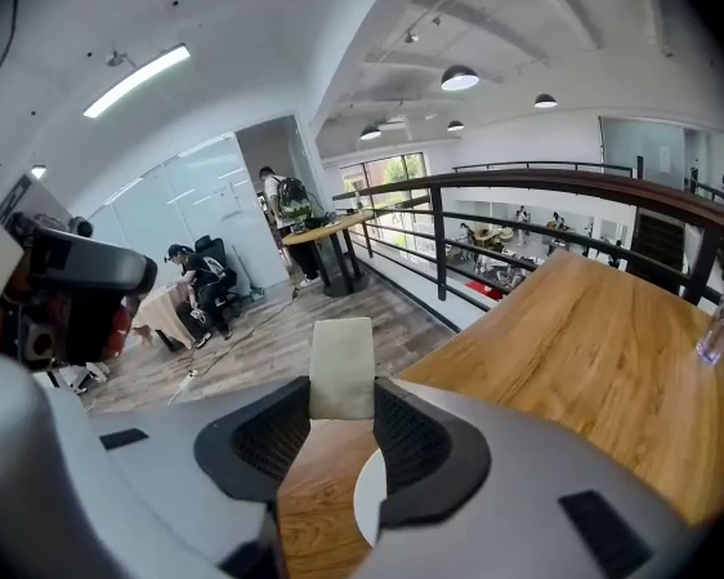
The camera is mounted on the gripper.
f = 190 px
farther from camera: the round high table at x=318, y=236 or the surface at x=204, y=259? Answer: The surface at x=204, y=259.
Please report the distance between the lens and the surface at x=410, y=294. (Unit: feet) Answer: 6 ft.
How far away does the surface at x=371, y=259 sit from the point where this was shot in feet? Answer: 8 ft.
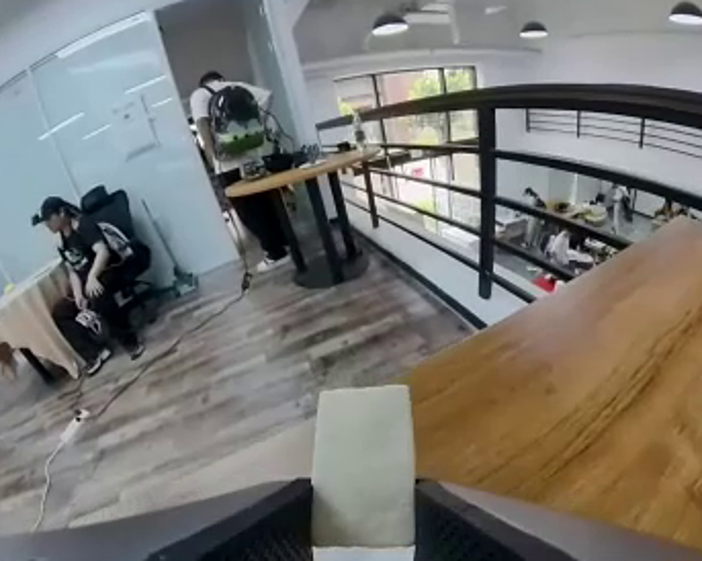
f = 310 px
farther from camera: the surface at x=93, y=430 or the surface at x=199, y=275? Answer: The surface at x=199, y=275.
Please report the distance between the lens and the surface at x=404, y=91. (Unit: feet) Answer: 19 ft.
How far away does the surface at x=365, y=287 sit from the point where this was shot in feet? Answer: 6 ft.
